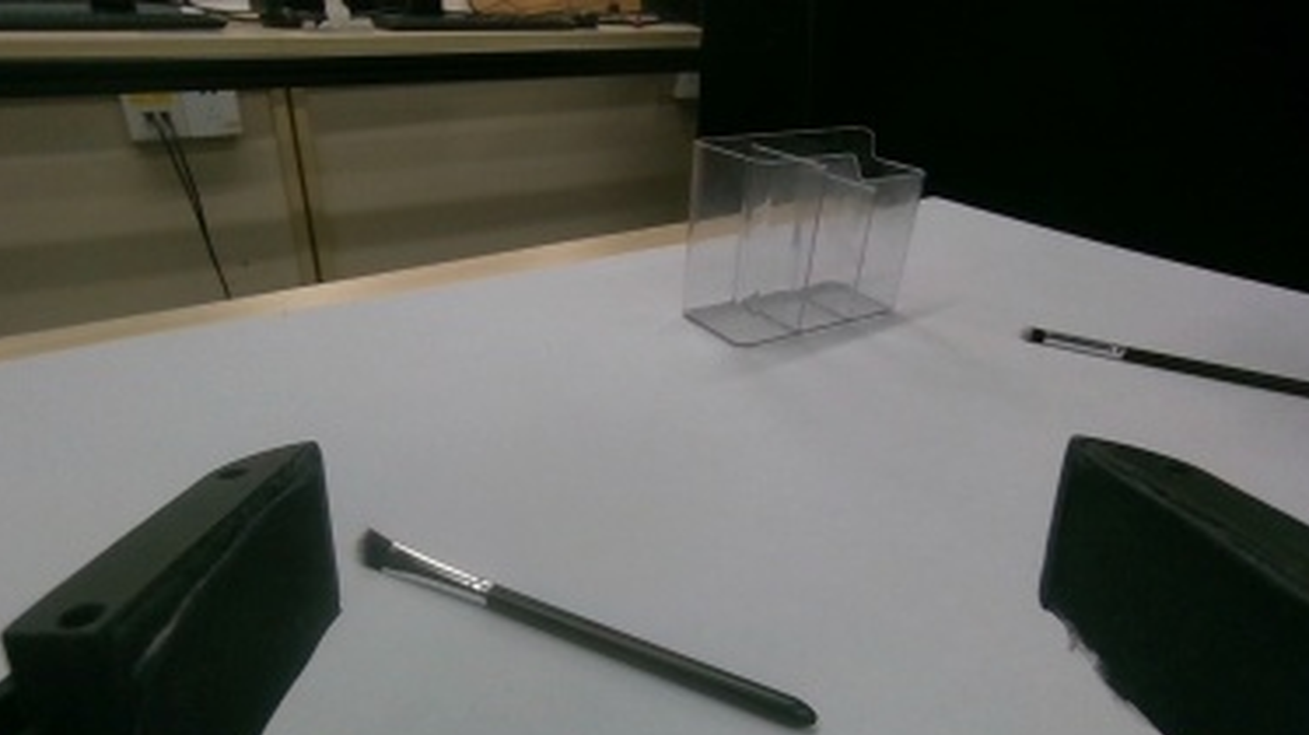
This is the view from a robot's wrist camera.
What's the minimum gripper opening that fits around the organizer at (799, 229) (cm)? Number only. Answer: 13.4
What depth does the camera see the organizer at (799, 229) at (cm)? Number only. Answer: 39.5
